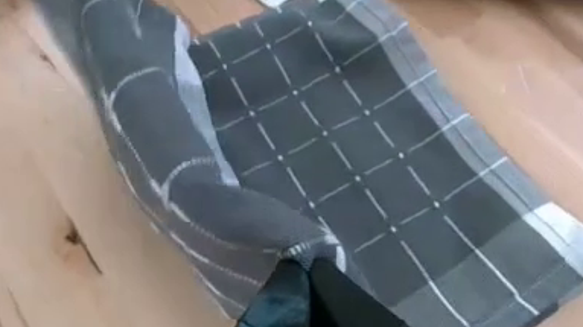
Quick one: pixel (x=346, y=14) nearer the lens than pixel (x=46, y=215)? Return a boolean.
False
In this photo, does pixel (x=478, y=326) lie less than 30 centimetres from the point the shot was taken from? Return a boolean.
True
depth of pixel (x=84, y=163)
Approximately 28.1 centimetres
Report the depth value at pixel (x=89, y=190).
Approximately 27.3 centimetres
